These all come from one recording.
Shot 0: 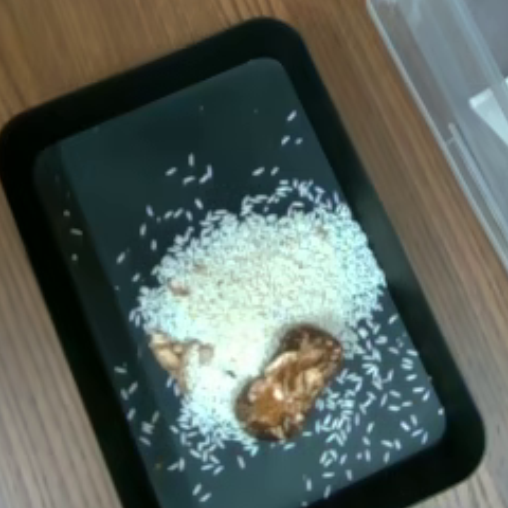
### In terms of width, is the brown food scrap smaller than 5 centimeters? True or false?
true

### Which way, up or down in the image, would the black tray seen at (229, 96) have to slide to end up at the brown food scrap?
down

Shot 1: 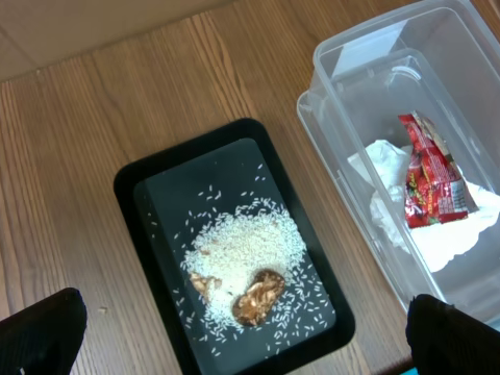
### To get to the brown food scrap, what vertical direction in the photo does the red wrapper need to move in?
down

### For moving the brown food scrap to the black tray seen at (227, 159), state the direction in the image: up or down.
up

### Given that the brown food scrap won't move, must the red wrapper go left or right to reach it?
left

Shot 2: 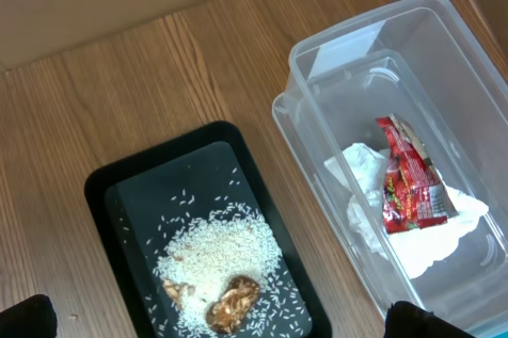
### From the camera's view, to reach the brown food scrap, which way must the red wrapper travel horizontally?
left

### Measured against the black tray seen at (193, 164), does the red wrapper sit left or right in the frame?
right

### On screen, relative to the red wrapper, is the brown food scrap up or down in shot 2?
down

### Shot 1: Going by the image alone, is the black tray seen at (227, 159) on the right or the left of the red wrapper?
left

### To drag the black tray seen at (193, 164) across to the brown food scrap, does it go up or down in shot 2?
down

